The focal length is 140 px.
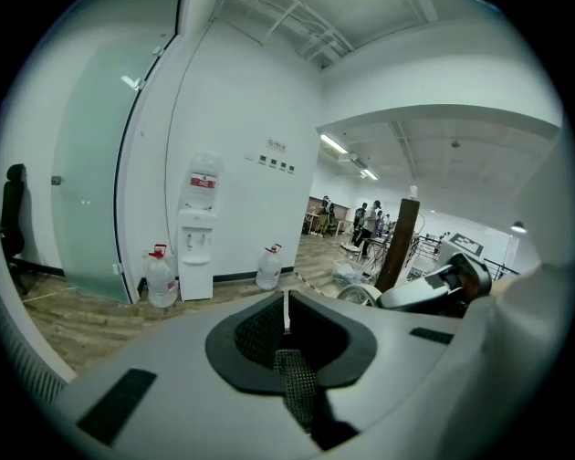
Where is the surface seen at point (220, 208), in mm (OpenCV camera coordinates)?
(-623, -200, 1200)

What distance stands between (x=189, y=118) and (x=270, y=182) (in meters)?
0.98

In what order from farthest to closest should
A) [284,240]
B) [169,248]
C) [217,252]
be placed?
[284,240], [217,252], [169,248]

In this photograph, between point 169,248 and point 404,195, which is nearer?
point 169,248

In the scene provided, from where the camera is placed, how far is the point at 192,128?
851 mm

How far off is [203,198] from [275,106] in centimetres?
121.5

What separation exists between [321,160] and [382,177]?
2929mm

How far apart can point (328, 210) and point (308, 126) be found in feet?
11.63

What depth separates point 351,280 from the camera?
1.82 metres

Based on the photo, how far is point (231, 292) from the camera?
1.28 m

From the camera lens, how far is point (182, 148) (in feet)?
2.83

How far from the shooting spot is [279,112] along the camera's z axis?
3.999 feet

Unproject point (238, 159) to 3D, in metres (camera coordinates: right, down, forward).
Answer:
(-0.455, -0.660, 1.163)

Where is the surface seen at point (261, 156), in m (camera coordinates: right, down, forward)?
(-0.261, -0.738, 1.273)

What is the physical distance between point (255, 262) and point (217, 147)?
1.26m

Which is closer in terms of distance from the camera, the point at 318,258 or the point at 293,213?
the point at 293,213

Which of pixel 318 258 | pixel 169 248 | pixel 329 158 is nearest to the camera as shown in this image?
pixel 169 248

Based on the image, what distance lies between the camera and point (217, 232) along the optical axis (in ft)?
4.09

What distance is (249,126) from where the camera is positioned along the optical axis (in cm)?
111.2

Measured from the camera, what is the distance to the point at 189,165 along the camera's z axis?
837 millimetres

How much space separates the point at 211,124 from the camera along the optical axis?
92.7 cm

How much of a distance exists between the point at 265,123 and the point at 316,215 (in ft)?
12.27

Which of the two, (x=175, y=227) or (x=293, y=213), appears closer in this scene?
(x=175, y=227)
